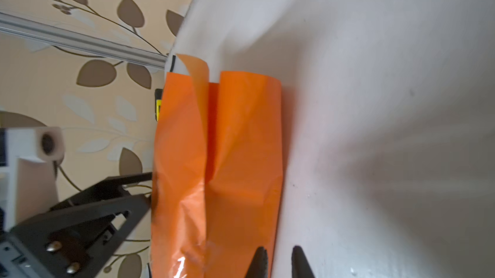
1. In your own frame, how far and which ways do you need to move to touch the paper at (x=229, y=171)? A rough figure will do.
Left 0.03 m, up 0.02 m, forward 0.04 m.
